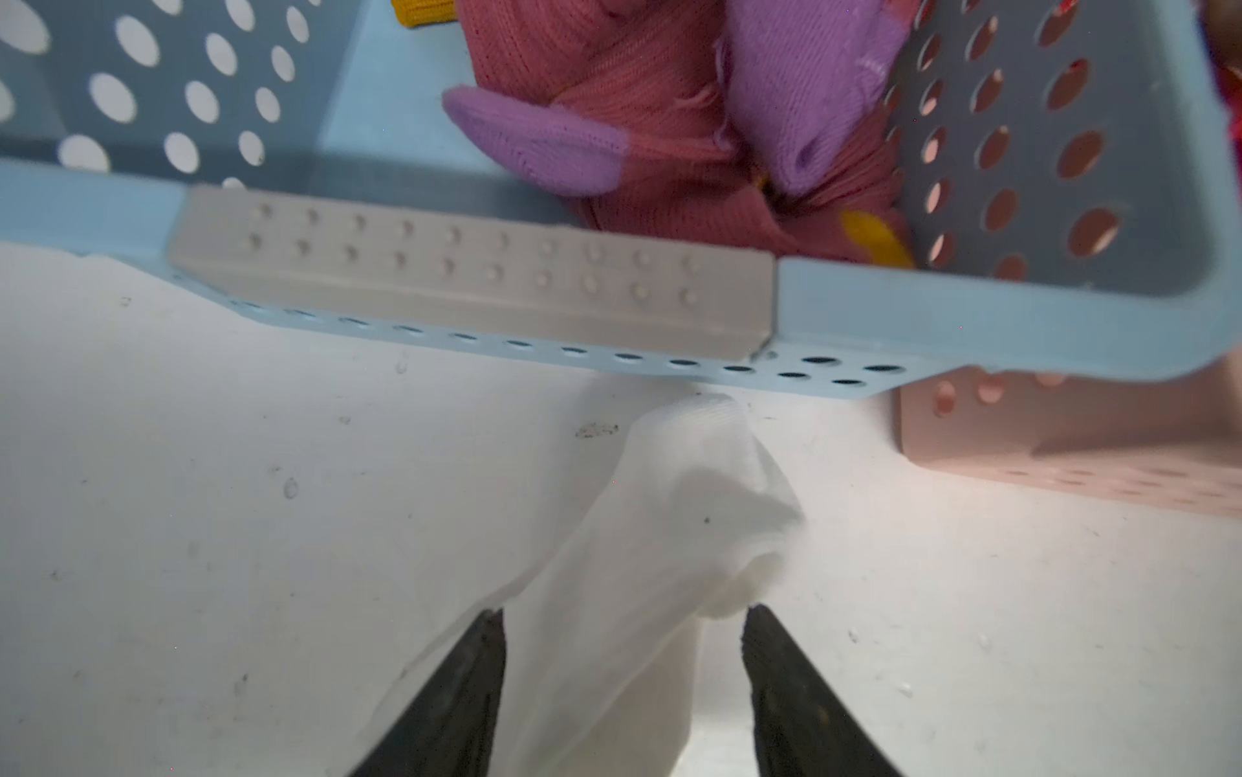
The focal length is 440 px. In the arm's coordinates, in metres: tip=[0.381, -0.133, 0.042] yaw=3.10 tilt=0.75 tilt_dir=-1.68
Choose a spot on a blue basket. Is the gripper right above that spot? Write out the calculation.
Blue basket: at (1058, 117)
Where the gripper would land: (611, 598)
Error right in the picture ~ 0.080 m
Error up in the picture ~ 0.089 m
Picture right, in the arm's axes = (cos(yaw), sin(yaw)) = (cos(3.10), sin(3.10)) = (-0.999, 0.042)
Picture up, in the arm's axes = (-sin(yaw), cos(yaw)) = (-0.042, -0.999)
Move = error right * picture right + error up * picture up = 0.080 * (-0.999, 0.042) + 0.089 * (-0.042, -0.999) = (-0.084, -0.086) m
Goal = tip + move = (0.381, -0.133) + (-0.084, -0.086) = (0.297, -0.219) m
Distance to move = sqrt((-0.084)**2 + (-0.086)**2) = 0.120 m
Lined up (within 0.02 m)? 0.120 >= 0.02, so no
